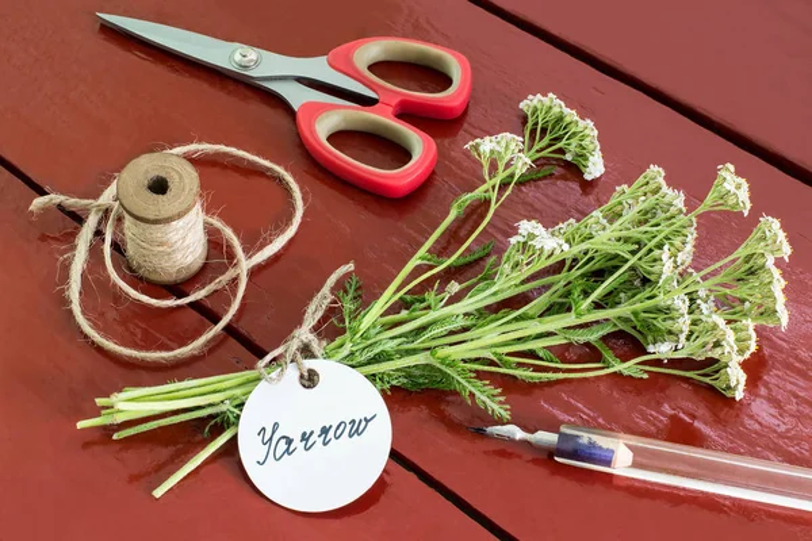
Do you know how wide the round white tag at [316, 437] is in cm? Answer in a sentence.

To fit around the round white tag at [316, 437], the fingers should spread 6.5 centimetres.

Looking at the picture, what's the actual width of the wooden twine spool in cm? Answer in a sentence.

The span of the wooden twine spool from edge to edge is 3.3 centimetres.

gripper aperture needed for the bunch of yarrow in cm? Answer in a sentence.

The bunch of yarrow is roughly 10.8 centimetres across.

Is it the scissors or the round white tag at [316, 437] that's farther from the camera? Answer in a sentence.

As for the scissors and the round white tag at [316, 437], the farther away is the scissors.

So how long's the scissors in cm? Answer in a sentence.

The length of the scissors is about 18.9 centimetres.

